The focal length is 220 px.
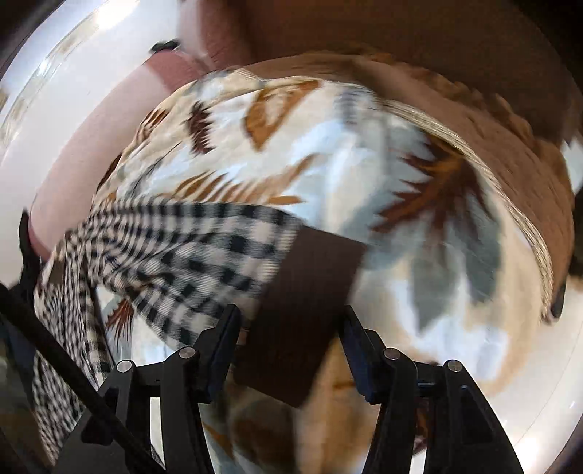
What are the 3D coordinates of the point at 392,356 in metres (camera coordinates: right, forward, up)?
(0.040, 0.073, -0.041)

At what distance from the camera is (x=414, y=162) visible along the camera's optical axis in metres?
0.177

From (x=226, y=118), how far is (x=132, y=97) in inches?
15.94

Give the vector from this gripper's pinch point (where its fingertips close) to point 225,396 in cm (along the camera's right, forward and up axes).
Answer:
(-5.1, 2.0, -8.0)

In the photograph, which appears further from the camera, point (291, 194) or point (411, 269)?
point (291, 194)

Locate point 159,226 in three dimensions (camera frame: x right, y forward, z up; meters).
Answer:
(-0.172, 0.265, 0.032)

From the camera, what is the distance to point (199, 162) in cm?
31.2

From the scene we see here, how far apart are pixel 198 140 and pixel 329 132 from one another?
0.801 ft

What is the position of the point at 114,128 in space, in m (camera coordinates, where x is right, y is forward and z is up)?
(-0.495, 0.425, 0.348)

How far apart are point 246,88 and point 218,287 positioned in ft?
1.305

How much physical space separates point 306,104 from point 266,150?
0.349 ft

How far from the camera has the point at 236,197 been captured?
0.240 meters

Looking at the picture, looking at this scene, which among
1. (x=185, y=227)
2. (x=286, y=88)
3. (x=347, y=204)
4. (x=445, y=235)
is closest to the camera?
(x=445, y=235)

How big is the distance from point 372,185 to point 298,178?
75mm

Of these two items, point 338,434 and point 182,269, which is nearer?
point 338,434

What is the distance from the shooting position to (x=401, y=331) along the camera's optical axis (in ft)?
0.419

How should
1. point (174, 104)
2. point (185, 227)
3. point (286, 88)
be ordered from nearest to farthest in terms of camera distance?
point (185, 227)
point (286, 88)
point (174, 104)

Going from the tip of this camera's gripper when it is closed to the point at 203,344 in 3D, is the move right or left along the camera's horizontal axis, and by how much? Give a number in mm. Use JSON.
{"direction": "left", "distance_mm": 37}

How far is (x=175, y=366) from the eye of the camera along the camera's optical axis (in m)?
0.066

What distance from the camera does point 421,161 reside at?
175mm

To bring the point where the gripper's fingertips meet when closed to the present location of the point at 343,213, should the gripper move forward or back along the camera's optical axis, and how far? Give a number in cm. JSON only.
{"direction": "forward", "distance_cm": 5.1}

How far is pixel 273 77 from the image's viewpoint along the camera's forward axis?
1.164ft

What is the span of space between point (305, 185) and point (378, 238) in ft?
0.293

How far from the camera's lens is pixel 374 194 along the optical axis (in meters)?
0.178

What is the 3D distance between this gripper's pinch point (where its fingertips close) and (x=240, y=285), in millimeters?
66

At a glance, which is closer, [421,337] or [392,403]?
[392,403]

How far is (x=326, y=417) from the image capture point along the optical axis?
120 millimetres
